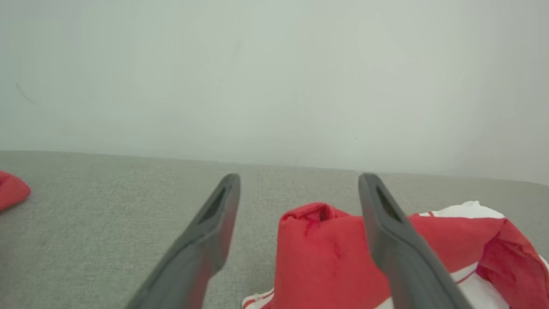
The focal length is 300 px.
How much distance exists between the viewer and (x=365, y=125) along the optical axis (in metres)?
0.575

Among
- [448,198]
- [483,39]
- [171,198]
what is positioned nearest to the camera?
[171,198]

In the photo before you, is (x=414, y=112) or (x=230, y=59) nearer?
(x=230, y=59)

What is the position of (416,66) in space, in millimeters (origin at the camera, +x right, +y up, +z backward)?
(263, 164, -538)

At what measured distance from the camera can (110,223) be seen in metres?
0.259

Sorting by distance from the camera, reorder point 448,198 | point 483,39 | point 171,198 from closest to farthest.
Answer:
point 171,198, point 448,198, point 483,39

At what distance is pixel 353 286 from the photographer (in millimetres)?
169

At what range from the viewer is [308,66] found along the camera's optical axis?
20.18 inches

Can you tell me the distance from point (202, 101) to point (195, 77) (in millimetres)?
39

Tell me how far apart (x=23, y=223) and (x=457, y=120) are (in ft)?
2.290

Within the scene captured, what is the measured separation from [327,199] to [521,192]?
1.491 feet

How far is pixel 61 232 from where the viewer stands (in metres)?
0.240

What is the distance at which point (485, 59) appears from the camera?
0.546 meters

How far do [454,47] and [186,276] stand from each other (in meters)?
0.625

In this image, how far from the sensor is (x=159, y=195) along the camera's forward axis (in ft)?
1.014

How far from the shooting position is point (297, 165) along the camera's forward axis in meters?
0.586

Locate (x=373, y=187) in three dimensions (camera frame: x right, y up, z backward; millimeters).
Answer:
(33, -11, -96)

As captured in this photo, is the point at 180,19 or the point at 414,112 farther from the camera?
the point at 414,112

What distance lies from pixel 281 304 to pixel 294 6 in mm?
442

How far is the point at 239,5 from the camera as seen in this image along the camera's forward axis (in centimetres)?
45.9

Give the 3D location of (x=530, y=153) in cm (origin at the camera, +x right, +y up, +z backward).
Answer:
(62.4, 0.6, -66.3)

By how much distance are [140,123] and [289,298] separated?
1.407 ft

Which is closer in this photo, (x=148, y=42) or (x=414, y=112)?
(x=148, y=42)
